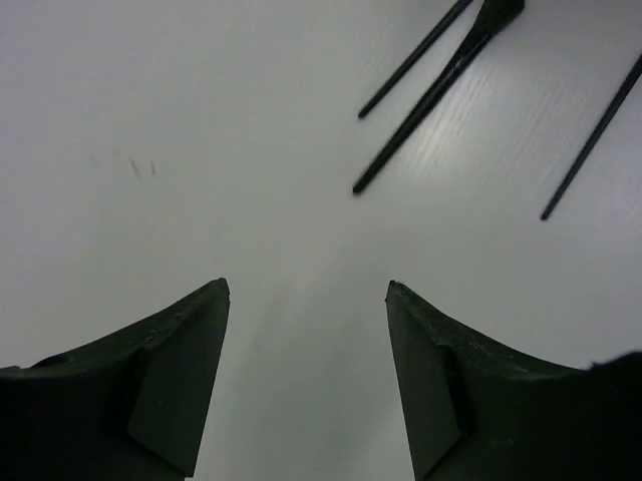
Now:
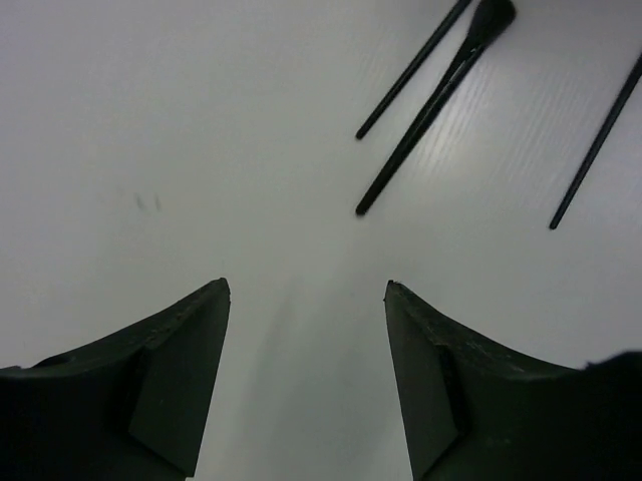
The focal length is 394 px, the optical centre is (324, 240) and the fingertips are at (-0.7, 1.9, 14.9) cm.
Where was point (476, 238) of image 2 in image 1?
[470, 227]
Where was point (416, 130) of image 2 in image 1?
[420, 113]
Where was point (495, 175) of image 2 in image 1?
[492, 164]
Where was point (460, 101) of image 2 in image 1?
[463, 88]
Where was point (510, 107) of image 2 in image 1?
[511, 98]
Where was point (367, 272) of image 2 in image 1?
[362, 262]
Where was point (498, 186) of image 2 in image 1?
[494, 175]
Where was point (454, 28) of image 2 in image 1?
[462, 16]
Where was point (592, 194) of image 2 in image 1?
[585, 188]
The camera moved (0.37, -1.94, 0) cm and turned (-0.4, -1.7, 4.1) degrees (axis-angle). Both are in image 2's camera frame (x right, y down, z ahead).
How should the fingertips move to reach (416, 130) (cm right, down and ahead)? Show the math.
Same point in image 1: (420, 113)
Lens distortion: small
With the camera's turn undone = (420, 113) rotated by (0.4, 1.7, -4.1) degrees = (423, 102)
Disparity in y = 102 − 130 = -28 px
Pixels from centre = 102 − 240 = -138 px
Depth = (focal length × move down − pixels from centre × move ahead) ÷ disparity = (394 × (-1.94) − (-138) × 0) ÷ (-28) = (-764.36 − 0) ÷ (-28) = -764.36 ÷ (-28) = 27.3 cm
Right of the camera = (x − centre x) × depth ÷ focal length = (416 − 324) × 27.3 ÷ 394 = 6.4 cm
Down from the camera = (y − centre y) × depth ÷ focal length = (130 − 240) × 27.3 ÷ 394 = -7.6 cm
From the fingertips = (right, down, depth) − fingertips = (6.4, -7.6, 27.3) − (-0.7, 1.9, 14.9) = (7.1, -9.5, 12.4) cm
Between the fingers? no
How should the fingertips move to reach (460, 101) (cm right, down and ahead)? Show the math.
Same point in image 1: (463, 88)
Lens distortion: small
With the camera's turn undone = (463, 88) rotated by (0.4, 1.7, -4.1) degrees = (465, 73)
Disparity in y = 73 − 101 = -28 px
Pixels from centre = 73 − 240 = -167 px
Depth = (focal length × move down − pixels from centre × move ahead) ÷ disparity = (394 × (-1.94) − (-167) × 0) ÷ (-28) = (-764.36 − 0) ÷ (-28) = -764.36 ÷ (-28) = 27.3 cm
Right of the camera ≈ 9.5 cm
Down from the camera ≈ -9.8 cm
From the fingertips = (right, down, depth) − fingertips = (9.5, -9.8, 27.3) − (-0.7, 1.9, 14.9) = (10.2, -11.7, 12.4) cm
Between the fingers? no
